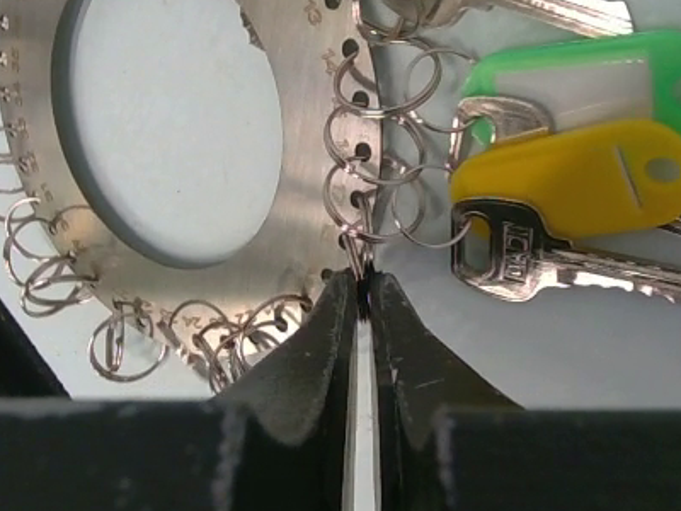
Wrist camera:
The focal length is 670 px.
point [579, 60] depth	12 centimeters.
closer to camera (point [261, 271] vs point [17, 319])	Point [261, 271].
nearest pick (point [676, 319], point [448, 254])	Point [676, 319].
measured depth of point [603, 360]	14 centimeters.
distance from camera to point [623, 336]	13 centimeters.
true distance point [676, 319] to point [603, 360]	2 centimeters.
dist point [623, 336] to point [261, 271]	9 centimeters.
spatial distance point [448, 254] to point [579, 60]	5 centimeters.
